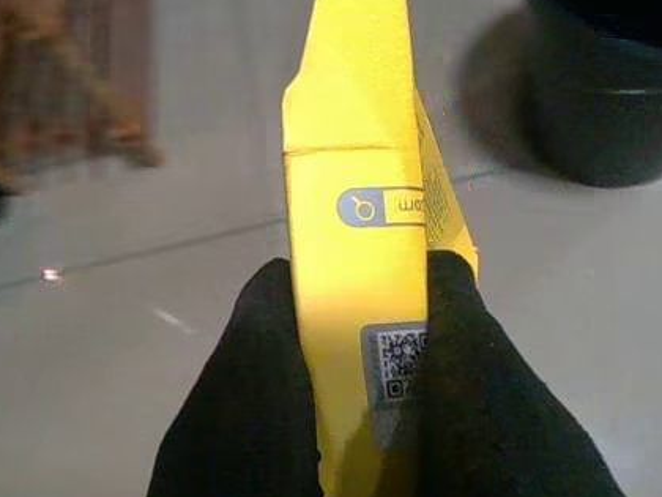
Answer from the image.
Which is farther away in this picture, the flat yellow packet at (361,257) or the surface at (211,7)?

the surface at (211,7)

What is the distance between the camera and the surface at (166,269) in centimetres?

about 81.3 cm

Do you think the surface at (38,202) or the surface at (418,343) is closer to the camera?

the surface at (418,343)

